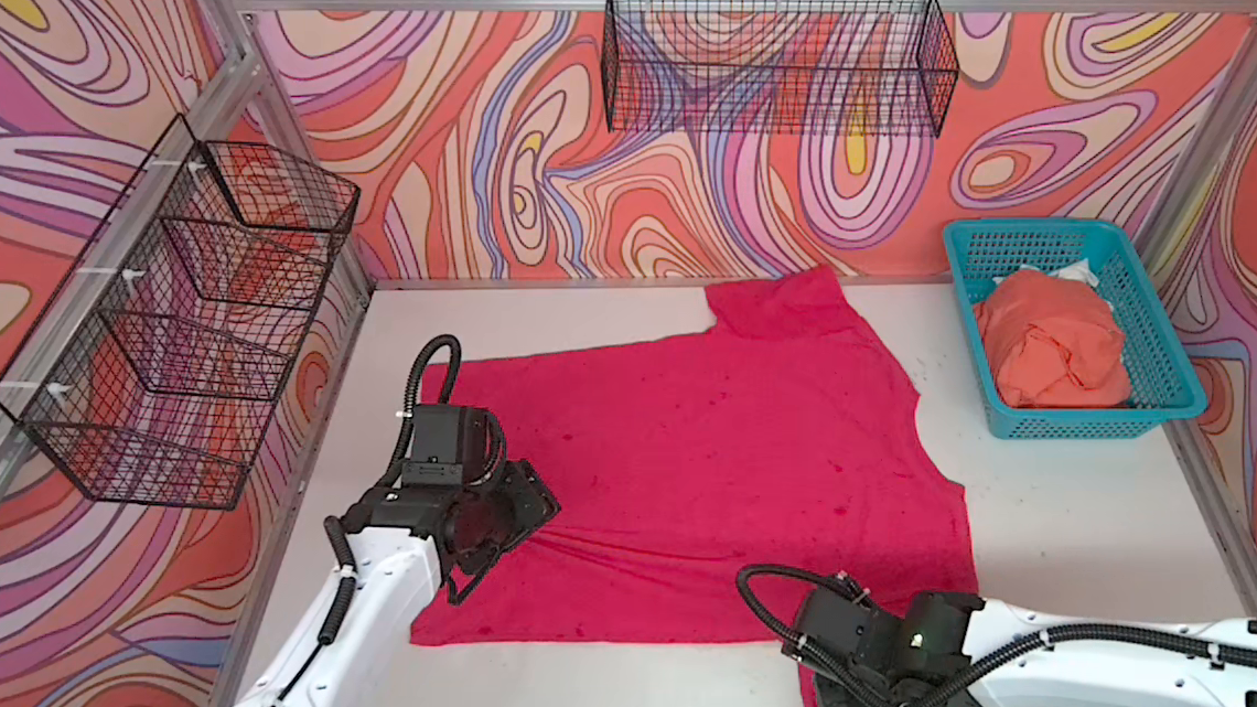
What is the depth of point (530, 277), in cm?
127.2
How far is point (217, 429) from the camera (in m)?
0.765
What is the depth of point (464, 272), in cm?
126.7
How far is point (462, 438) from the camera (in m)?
0.683
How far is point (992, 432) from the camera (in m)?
1.069
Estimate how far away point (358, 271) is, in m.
1.230
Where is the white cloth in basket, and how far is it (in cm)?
(1085, 278), 120.1 cm
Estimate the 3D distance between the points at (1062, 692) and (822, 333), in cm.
70.5
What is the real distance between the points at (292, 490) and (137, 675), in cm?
31.2
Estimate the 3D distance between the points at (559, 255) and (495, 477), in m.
0.541
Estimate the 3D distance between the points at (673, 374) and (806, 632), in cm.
57.9
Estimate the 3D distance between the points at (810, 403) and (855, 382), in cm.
6.8
